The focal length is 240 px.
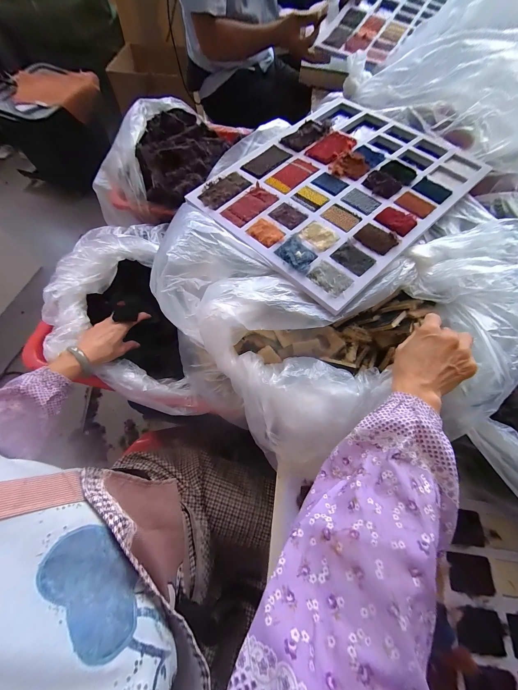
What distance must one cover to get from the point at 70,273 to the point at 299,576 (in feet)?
1.80

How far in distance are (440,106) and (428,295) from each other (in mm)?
481

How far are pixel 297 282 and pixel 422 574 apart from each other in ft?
1.01

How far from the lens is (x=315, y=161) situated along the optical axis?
0.44 meters

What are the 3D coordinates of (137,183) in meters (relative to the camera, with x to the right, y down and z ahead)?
(-0.274, -0.366, 0.547)

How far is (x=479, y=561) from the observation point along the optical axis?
316 millimetres

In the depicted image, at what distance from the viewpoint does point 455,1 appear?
0.52 meters

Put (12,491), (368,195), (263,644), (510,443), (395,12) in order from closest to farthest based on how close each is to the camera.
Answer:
(263,644), (12,491), (510,443), (368,195), (395,12)

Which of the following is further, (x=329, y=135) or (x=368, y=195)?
(x=329, y=135)

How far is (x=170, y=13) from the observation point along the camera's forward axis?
1.43 m

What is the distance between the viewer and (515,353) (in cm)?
27.3

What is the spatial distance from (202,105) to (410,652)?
162.7 centimetres

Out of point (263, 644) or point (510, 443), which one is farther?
point (510, 443)

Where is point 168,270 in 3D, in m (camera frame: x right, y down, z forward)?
(-0.111, -0.090, 0.294)

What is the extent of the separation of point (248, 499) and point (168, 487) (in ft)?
0.69

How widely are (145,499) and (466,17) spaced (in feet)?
3.42

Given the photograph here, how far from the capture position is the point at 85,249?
0.46m

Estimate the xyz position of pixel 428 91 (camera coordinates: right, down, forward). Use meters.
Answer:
(0.344, -0.516, 0.491)

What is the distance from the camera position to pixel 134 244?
1.545ft

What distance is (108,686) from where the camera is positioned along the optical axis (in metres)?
0.13

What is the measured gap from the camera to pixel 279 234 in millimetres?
375

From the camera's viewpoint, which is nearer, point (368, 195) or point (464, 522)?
point (464, 522)

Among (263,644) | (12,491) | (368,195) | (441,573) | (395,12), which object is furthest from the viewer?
(395,12)
